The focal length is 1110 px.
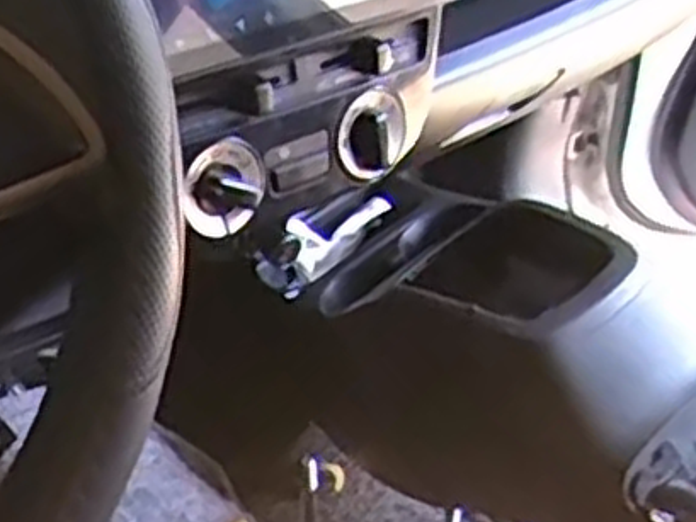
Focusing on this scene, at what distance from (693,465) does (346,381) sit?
11.85 inches

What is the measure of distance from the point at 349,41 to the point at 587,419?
0.30 meters

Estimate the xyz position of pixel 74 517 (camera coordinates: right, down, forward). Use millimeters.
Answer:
(-86, 81, 342)

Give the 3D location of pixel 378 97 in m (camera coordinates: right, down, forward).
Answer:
(0.016, -0.090, 0.612)

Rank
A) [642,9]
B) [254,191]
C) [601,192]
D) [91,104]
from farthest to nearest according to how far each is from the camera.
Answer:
1. [601,192]
2. [642,9]
3. [254,191]
4. [91,104]

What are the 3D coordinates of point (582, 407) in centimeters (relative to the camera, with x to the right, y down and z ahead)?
(15.0, 9.4, 73.8)

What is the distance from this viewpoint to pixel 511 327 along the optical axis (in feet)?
2.45

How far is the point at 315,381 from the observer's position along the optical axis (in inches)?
38.41

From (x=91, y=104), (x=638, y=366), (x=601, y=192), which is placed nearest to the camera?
(x=91, y=104)

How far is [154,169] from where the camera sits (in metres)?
0.35

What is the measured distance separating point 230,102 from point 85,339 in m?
0.23

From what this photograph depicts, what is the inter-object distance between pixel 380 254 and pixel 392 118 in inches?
14.44

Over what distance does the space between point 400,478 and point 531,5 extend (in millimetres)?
455

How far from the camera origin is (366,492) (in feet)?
3.48

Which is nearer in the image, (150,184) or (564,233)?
(150,184)

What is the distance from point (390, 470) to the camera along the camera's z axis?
0.96 metres

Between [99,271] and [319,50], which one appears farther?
[319,50]

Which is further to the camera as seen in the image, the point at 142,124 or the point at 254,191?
the point at 254,191

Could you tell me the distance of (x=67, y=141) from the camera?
1.104 feet

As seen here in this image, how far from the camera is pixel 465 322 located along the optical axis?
784 millimetres

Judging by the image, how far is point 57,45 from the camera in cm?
33.3

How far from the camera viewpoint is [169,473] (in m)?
0.86

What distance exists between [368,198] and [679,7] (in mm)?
330
